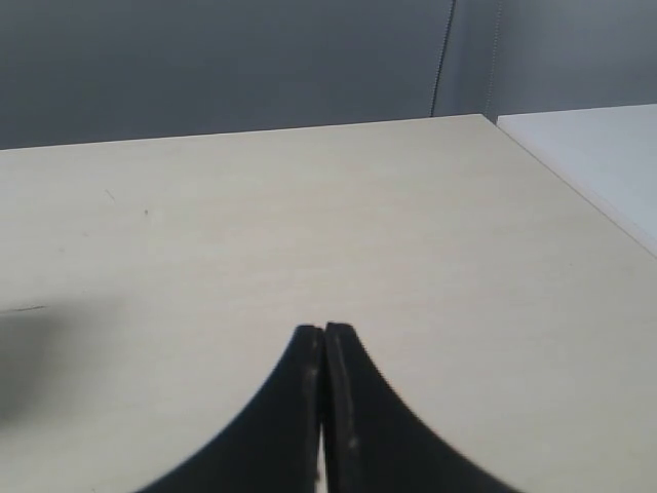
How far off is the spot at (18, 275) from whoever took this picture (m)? 0.421
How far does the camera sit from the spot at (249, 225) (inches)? 19.1
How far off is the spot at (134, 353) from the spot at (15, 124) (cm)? 59.7
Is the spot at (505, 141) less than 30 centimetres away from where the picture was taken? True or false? false
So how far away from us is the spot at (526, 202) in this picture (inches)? 20.6
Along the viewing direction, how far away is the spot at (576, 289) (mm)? 412
